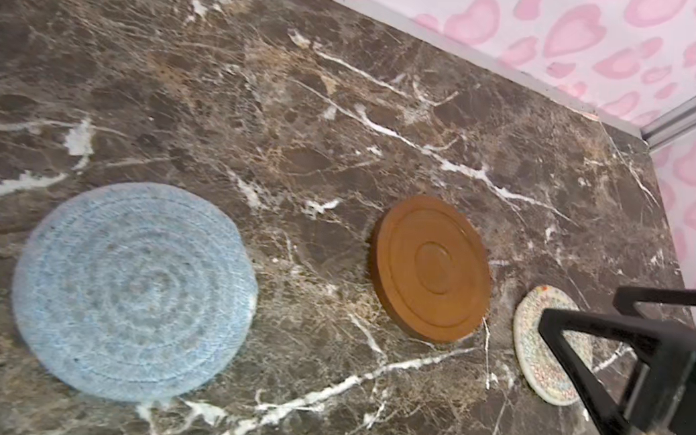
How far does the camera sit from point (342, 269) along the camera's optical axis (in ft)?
1.032

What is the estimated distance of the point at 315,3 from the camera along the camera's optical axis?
39.3 cm

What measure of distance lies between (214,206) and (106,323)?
0.080 metres

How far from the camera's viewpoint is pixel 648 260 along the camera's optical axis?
520mm

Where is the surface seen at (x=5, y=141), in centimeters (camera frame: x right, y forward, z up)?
(-15.8, 26.1, 3.1)

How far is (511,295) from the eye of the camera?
38.2 centimetres

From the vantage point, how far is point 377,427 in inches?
11.13

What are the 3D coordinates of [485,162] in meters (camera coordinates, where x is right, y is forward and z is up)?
(0.135, 0.428, 0.049)

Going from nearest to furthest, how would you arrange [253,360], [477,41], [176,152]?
[253,360] < [176,152] < [477,41]

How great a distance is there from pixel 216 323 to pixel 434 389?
154 mm

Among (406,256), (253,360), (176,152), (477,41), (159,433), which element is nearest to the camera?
(159,433)

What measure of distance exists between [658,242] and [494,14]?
0.362m

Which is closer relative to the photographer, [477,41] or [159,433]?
[159,433]

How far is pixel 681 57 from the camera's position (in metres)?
0.533

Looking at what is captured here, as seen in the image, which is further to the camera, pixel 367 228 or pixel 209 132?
pixel 367 228

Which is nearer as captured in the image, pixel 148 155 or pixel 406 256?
pixel 148 155

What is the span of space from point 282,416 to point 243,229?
10.7 cm

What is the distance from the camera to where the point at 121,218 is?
26.3 centimetres

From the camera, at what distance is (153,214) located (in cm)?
27.1

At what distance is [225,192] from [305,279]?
68 millimetres

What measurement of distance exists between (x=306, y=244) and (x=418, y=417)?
0.135 metres

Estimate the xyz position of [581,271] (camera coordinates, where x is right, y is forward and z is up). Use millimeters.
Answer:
(252, 445, -53)

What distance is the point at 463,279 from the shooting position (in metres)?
0.349
